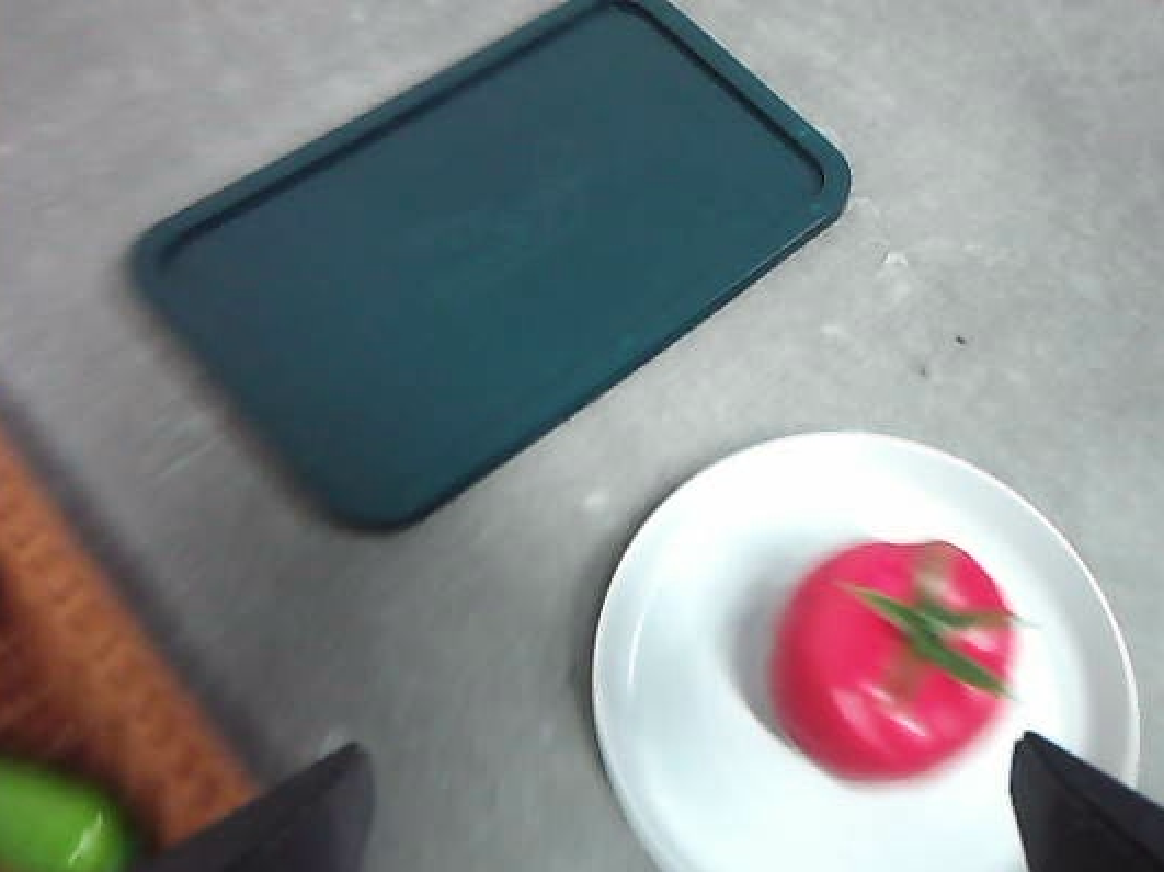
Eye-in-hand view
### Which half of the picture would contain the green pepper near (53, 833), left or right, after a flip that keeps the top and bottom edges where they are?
Right.

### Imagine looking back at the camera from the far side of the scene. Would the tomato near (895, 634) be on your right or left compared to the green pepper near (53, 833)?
Left.

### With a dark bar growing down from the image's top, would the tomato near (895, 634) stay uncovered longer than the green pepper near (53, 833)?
No.

